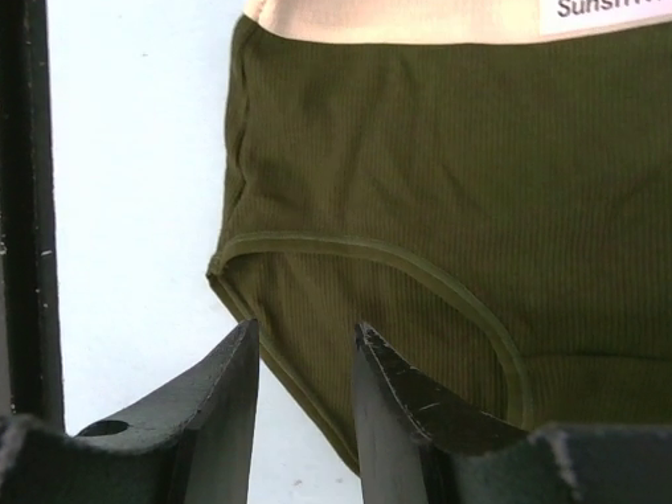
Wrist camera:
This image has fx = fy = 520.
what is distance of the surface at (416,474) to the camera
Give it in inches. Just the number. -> 2.3
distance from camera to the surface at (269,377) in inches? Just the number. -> 9.3
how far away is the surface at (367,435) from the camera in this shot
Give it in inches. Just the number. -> 4.2
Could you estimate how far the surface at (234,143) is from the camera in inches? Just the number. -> 8.9
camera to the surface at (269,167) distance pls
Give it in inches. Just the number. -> 8.8
